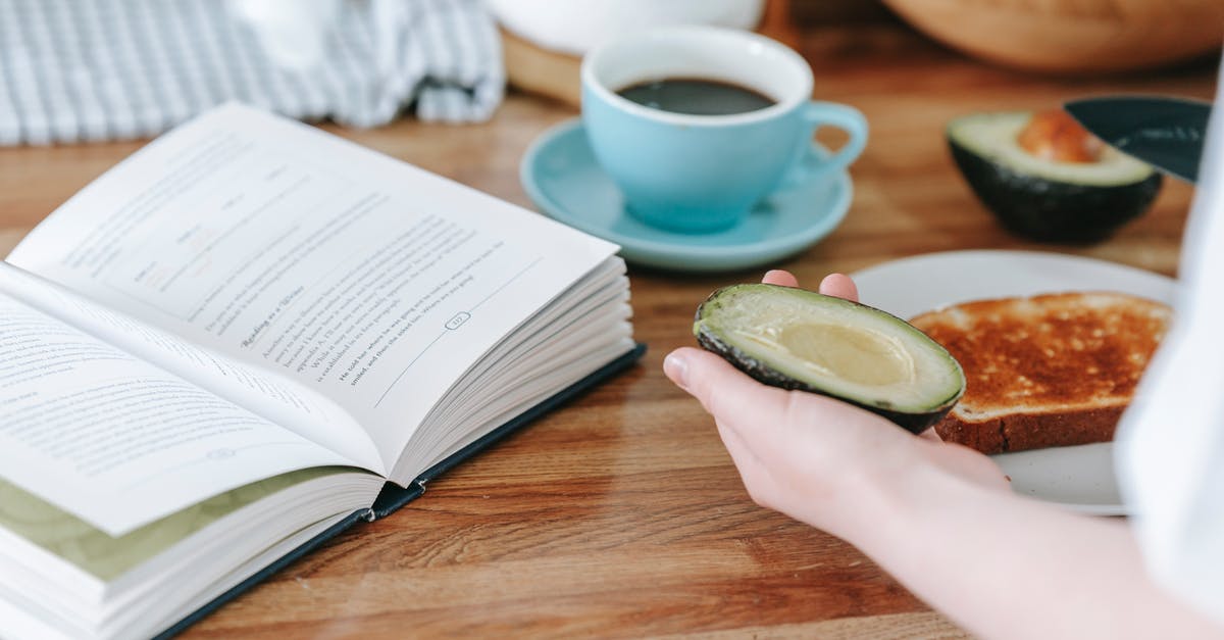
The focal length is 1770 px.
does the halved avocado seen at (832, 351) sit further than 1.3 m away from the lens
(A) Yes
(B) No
(B)
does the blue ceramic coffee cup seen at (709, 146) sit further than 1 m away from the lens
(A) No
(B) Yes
(A)
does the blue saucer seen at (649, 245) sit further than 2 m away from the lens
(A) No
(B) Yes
(A)
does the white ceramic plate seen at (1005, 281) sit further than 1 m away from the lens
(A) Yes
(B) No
(B)
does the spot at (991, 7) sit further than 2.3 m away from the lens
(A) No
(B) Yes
(A)
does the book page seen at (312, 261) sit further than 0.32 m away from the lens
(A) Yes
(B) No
(A)
